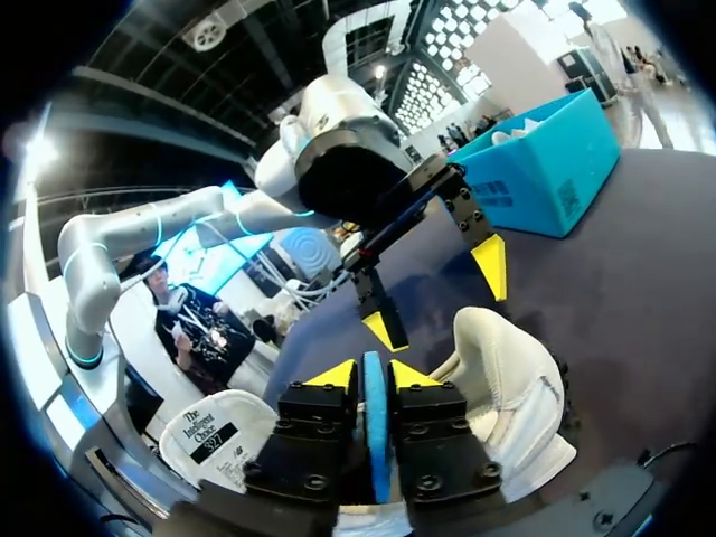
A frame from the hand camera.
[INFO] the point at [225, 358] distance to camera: 1.23 m
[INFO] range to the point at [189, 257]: 1.43 m
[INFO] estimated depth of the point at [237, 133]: 4.82 m
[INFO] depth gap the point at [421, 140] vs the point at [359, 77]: 1.56 m
